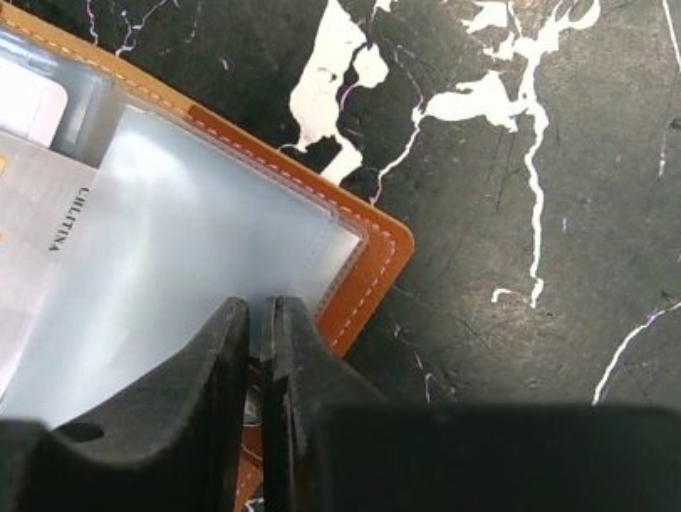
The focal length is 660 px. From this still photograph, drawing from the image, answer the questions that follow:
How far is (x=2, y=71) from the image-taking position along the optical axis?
124 mm

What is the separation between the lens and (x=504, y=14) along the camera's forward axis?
0.133m

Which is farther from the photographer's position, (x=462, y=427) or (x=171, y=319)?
(x=171, y=319)

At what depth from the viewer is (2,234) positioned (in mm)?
138

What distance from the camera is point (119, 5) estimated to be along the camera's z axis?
5.35 inches

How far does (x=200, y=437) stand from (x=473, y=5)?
99mm

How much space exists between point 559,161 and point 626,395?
0.190 ft

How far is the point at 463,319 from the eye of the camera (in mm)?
154

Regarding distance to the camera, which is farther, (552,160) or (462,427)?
(552,160)

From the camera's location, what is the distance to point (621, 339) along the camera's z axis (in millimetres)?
154

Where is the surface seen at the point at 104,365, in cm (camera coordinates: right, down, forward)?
(-5.6, 2.6, 15.3)

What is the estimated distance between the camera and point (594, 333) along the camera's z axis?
6.04 inches

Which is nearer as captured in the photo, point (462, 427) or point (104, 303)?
point (462, 427)

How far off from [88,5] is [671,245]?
13.6 centimetres

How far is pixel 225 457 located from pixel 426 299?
0.058 m

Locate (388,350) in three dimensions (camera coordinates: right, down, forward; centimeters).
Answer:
(1.1, 2.2, 15.8)

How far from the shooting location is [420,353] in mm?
158

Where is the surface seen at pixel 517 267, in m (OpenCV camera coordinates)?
(0.039, 0.002, 0.150)

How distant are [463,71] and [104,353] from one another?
0.102m

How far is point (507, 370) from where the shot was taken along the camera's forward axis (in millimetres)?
158

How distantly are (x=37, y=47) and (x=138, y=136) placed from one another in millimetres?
26
